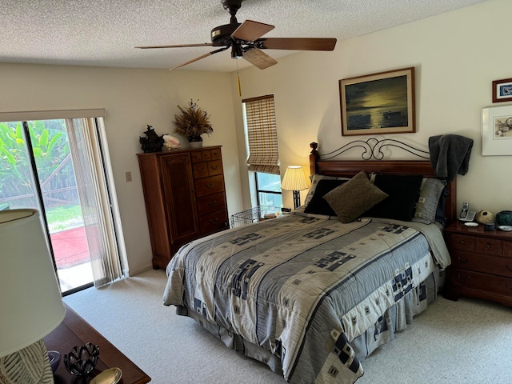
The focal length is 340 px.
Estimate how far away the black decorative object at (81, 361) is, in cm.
140.0
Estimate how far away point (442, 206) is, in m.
3.191
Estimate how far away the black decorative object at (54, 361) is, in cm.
147.9
